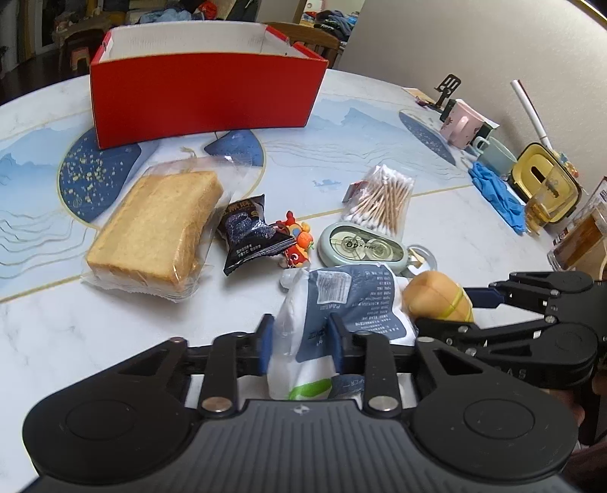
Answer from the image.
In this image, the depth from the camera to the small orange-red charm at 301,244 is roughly 233 mm.
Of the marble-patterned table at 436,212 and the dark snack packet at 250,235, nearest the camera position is the dark snack packet.
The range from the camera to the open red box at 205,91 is 260 mm.
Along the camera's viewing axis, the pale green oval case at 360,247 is 244 mm out.
